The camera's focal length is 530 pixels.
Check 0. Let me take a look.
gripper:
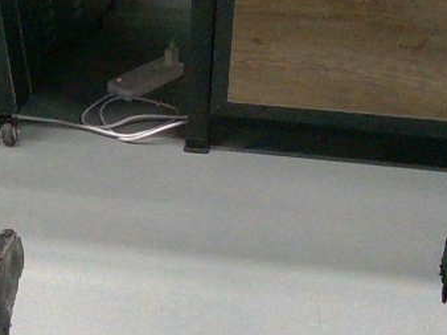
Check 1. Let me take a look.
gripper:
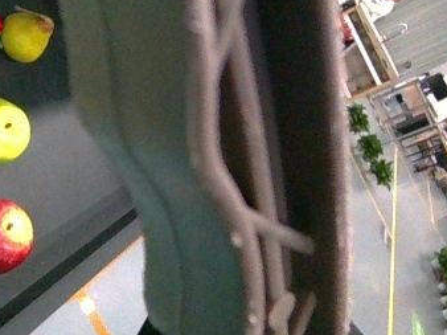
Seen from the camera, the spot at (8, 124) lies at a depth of 58.2 cm.
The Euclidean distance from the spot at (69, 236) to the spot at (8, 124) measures 18.8 cm.
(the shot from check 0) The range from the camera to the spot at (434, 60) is 91.7 cm.
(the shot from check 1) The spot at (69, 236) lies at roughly 69.9 cm from the camera.
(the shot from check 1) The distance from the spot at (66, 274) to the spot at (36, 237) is 6.4 cm.
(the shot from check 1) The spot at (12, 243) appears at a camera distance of 53.8 cm.
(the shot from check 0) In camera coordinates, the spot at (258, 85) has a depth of 96.4 cm.
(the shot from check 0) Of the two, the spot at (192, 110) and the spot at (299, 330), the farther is the spot at (192, 110).
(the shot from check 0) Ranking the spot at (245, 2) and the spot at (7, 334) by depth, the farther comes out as the spot at (245, 2).
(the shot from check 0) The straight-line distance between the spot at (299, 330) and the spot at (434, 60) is 50.8 cm.
